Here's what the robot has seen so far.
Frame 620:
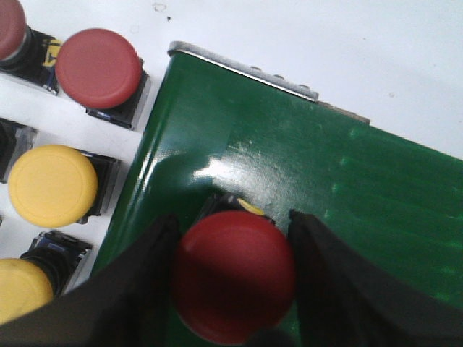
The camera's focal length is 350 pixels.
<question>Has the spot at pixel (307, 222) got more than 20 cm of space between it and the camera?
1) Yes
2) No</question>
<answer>2</answer>
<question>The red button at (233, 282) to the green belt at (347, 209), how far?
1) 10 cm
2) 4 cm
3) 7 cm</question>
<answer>1</answer>
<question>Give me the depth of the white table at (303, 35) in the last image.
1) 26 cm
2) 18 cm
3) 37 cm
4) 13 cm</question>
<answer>1</answer>
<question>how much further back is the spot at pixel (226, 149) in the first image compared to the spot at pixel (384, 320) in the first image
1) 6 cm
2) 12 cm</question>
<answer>2</answer>
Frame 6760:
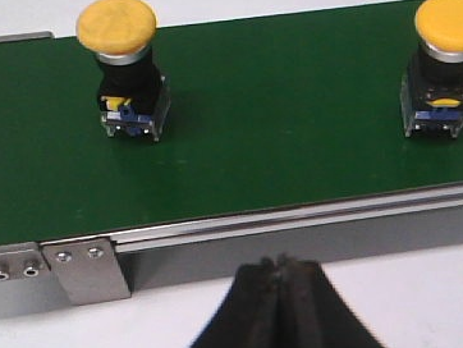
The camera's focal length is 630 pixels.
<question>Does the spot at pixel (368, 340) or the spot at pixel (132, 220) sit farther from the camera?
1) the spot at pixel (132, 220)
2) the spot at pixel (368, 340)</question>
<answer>1</answer>
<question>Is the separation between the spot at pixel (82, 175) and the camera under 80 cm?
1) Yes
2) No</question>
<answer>1</answer>
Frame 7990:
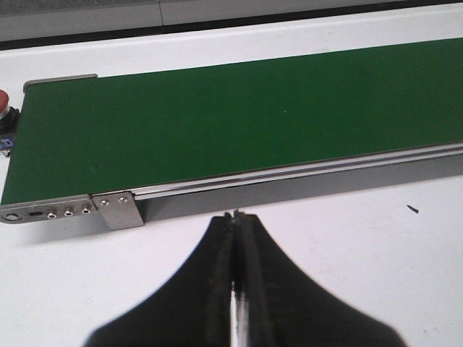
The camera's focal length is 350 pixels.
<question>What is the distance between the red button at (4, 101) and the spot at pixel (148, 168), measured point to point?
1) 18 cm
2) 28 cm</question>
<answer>1</answer>
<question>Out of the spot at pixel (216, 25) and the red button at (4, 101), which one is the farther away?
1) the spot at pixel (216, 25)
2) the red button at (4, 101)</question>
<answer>1</answer>
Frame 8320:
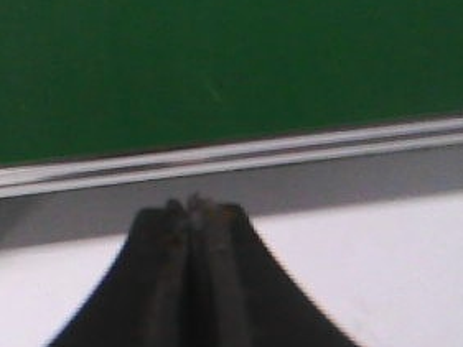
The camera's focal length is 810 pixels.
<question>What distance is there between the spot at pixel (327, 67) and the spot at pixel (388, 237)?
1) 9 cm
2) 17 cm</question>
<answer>1</answer>
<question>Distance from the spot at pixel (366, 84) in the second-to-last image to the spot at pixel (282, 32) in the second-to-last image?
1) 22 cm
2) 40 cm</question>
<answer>1</answer>
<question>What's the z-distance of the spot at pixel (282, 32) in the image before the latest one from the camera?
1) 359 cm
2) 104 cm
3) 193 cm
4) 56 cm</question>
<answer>4</answer>
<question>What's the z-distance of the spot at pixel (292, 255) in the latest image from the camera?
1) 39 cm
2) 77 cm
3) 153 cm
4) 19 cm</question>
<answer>1</answer>
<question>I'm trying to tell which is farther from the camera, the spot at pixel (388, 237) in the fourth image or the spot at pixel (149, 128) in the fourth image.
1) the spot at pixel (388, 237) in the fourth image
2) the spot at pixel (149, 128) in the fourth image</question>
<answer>1</answer>
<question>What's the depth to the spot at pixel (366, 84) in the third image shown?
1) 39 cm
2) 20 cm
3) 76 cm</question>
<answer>1</answer>
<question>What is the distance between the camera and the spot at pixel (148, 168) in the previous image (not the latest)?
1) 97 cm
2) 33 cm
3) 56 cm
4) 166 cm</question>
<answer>2</answer>
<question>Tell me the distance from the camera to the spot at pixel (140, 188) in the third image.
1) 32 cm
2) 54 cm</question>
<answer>1</answer>
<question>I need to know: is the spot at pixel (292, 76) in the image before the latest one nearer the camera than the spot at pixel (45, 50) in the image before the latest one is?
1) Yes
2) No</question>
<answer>1</answer>
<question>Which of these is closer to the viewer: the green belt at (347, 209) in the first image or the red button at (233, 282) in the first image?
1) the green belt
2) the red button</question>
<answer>2</answer>
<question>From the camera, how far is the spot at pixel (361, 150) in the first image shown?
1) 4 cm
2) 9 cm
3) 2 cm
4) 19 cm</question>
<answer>4</answer>
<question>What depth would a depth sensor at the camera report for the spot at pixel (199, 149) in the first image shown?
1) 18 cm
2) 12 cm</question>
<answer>1</answer>
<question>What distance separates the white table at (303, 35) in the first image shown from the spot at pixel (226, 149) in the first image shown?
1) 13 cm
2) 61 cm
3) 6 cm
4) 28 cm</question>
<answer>1</answer>
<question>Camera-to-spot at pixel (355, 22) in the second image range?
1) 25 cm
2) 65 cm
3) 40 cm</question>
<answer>3</answer>
